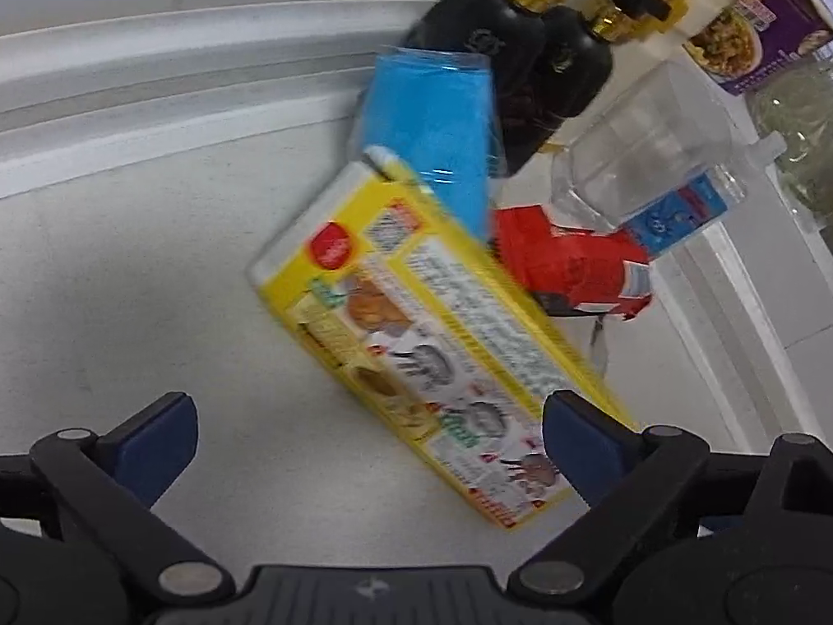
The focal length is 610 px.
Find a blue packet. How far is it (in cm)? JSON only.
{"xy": [433, 122], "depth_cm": 26.2}
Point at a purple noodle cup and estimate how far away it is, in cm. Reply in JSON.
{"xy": [762, 36], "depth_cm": 34.1}
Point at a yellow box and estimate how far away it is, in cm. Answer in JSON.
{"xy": [441, 349], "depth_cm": 24.2}
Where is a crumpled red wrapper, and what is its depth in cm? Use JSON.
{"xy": [573, 262], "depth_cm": 29.8}
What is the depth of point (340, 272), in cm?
24.7
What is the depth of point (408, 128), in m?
0.266
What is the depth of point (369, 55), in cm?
32.7
